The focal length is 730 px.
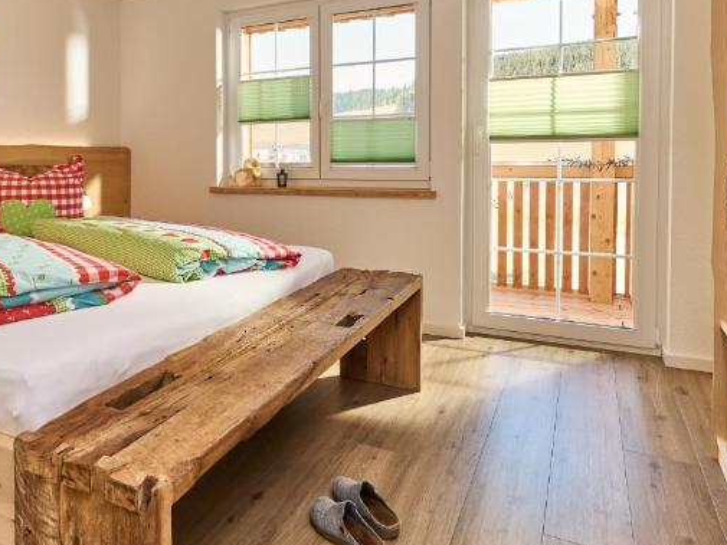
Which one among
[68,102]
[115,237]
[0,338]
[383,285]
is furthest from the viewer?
[68,102]

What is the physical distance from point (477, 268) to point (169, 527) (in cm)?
315

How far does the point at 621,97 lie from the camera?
3796 millimetres

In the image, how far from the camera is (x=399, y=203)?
13.3 ft

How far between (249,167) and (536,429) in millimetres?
2353

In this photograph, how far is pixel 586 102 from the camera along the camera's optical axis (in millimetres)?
3838

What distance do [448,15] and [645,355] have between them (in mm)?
1938

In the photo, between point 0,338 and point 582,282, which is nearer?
point 0,338

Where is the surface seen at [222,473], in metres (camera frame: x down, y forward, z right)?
(0.63, 2.22, -0.45)

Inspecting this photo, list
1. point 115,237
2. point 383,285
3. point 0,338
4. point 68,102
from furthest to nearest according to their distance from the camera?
point 68,102, point 383,285, point 115,237, point 0,338

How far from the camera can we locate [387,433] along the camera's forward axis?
104 inches

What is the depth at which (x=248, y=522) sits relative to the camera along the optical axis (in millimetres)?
1931

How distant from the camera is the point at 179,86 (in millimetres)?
4424

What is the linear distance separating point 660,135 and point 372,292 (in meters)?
1.73

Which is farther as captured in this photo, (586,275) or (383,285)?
(586,275)

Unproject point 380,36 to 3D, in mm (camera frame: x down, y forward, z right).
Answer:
(-1292, 4134, 65)

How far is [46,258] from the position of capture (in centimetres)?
189

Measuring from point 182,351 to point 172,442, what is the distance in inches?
22.4

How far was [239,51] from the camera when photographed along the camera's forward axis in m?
4.42

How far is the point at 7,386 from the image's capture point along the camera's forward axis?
1301mm

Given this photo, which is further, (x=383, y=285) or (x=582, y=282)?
(x=582, y=282)

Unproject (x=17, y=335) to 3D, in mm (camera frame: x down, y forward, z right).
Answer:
(144, 1539, -789)

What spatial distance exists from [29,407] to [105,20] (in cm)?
370
